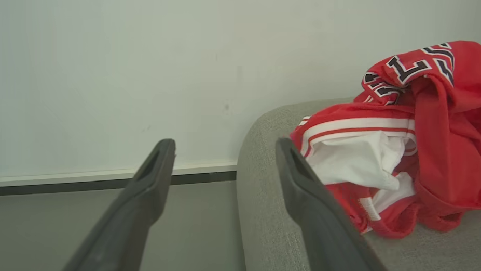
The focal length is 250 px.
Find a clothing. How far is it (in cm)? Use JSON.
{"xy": [438, 113], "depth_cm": 19.2}
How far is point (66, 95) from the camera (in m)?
0.54
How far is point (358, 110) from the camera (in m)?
0.24
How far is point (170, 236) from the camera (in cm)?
61.4
